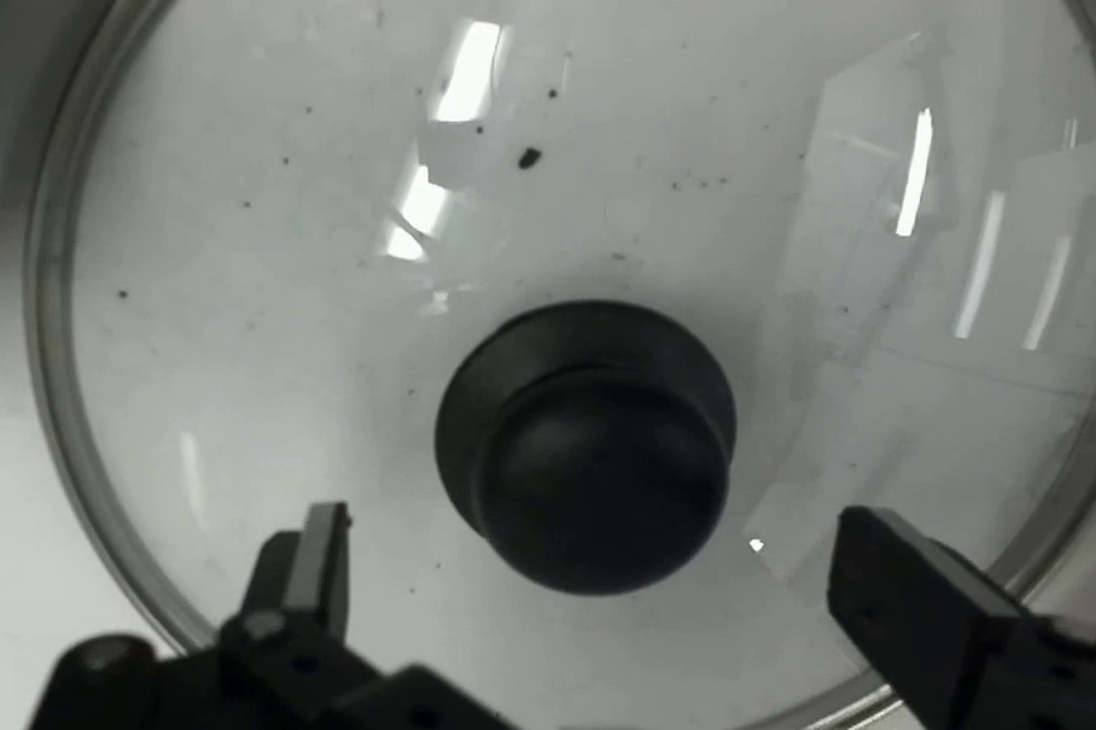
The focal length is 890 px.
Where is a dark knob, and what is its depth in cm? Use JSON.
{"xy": [588, 406], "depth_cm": 17.6}
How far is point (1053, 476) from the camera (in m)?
0.215
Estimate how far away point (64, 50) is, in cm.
18.7
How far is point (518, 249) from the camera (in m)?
0.200
